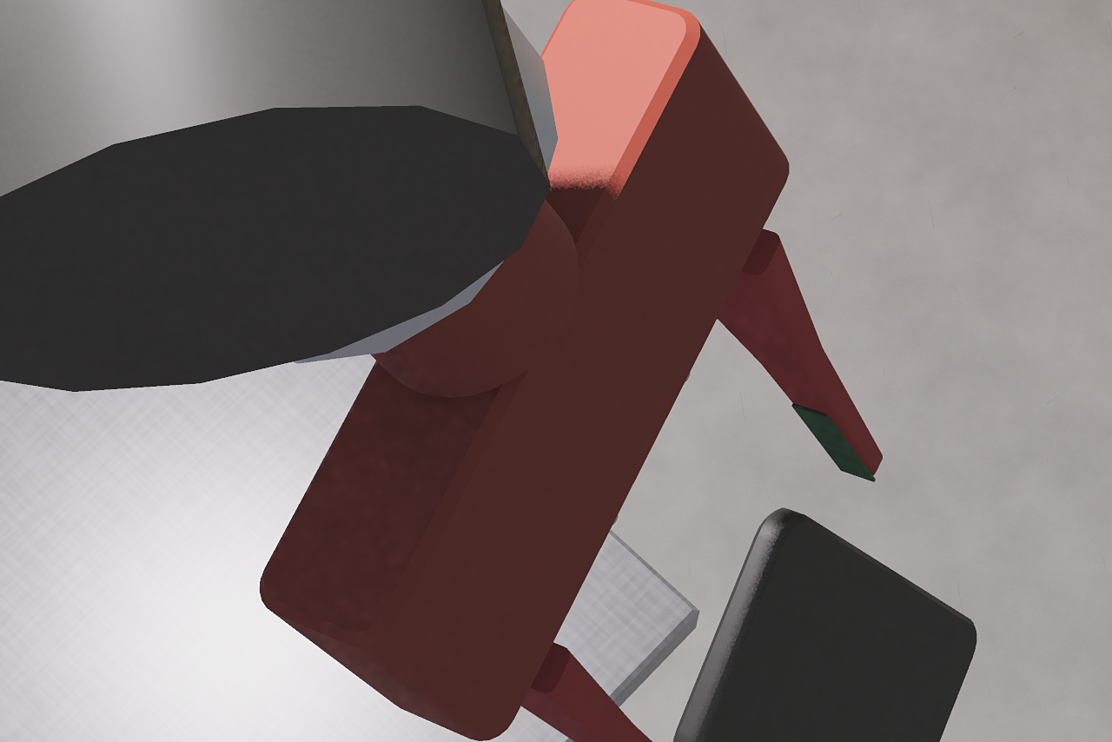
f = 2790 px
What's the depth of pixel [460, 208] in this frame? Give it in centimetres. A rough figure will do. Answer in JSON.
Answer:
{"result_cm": 42}
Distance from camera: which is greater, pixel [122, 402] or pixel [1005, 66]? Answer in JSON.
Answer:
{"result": "pixel [1005, 66]"}
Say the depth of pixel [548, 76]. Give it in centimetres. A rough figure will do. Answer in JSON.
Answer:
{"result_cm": 55}
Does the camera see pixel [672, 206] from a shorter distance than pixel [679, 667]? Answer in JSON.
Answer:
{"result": true}
